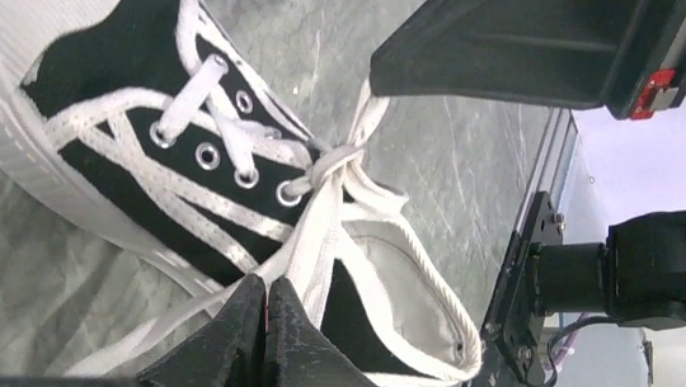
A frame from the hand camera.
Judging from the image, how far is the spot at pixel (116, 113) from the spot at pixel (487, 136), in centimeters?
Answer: 39.9 cm
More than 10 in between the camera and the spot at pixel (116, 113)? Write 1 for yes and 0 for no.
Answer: 0
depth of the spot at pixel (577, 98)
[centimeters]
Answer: 20.1 cm
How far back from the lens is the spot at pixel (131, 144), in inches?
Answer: 6.1 in
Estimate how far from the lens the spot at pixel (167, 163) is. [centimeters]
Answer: 16.2 cm
